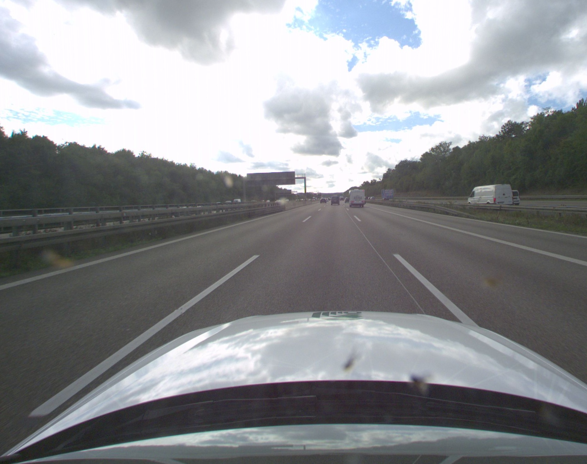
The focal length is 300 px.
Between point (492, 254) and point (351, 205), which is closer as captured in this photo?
point (492, 254)

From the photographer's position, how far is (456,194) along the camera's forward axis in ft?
231

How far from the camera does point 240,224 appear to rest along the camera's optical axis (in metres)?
18.8

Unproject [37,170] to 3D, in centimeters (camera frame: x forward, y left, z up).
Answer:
(6177, 4665, 1164)

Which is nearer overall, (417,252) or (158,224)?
(417,252)

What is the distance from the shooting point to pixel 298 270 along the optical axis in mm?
6619

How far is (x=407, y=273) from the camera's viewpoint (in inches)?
230

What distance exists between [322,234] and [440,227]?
6.17 metres

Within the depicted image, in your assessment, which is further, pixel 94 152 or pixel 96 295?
pixel 94 152

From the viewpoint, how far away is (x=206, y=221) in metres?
18.2

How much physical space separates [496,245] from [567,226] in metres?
6.97

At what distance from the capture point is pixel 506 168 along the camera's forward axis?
53489 millimetres

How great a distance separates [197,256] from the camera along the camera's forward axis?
878 centimetres

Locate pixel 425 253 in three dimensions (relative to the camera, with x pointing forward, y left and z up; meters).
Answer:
(8.05, -3.65, -0.59)

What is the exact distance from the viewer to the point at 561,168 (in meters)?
39.5

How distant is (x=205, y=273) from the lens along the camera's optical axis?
669cm

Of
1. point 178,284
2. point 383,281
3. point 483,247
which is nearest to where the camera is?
point 383,281

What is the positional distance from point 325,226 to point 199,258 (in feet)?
29.4

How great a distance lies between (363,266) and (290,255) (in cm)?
233

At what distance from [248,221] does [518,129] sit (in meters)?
66.8

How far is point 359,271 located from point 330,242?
163 inches

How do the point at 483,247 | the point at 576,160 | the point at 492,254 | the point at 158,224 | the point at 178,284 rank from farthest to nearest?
the point at 576,160 > the point at 158,224 > the point at 483,247 > the point at 492,254 > the point at 178,284

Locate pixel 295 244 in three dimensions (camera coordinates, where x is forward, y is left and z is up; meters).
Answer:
(10.35, -0.12, -0.38)
